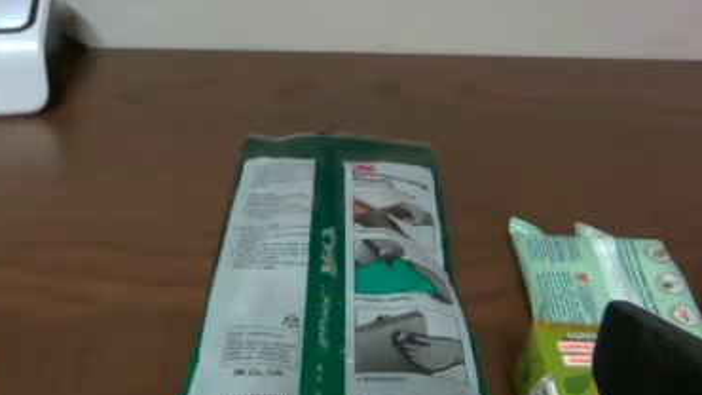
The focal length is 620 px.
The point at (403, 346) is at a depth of 29.4 centimeters.
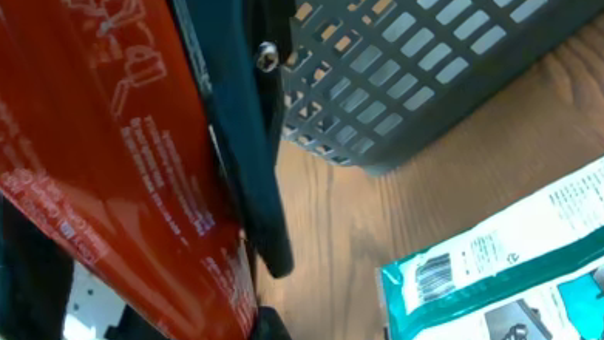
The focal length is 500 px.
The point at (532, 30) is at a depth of 43.8 centimeters.
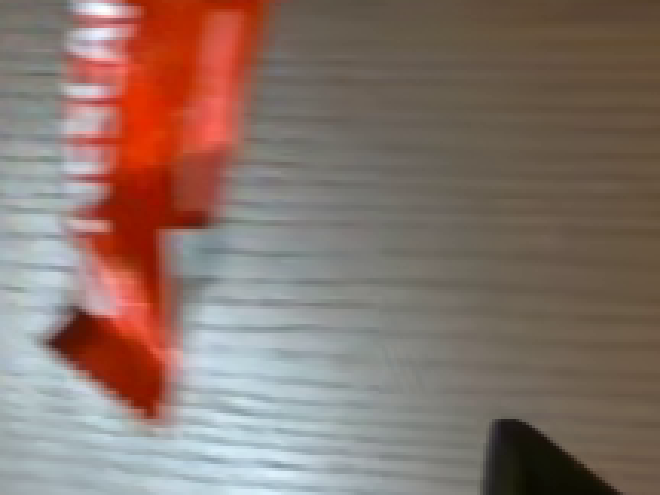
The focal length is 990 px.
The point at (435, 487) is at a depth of 20.1 centimeters.
